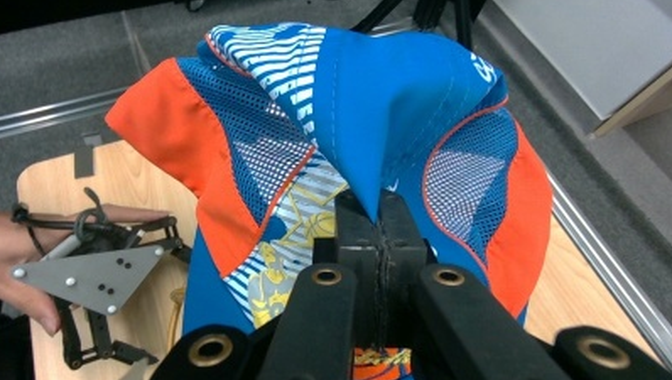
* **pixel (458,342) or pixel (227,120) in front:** pixel (458,342)
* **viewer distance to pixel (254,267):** 13.2 centimetres
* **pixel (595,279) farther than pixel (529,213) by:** 31.1 centimetres
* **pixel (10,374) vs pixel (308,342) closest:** pixel (308,342)
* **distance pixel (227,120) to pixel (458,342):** 10.6 centimetres
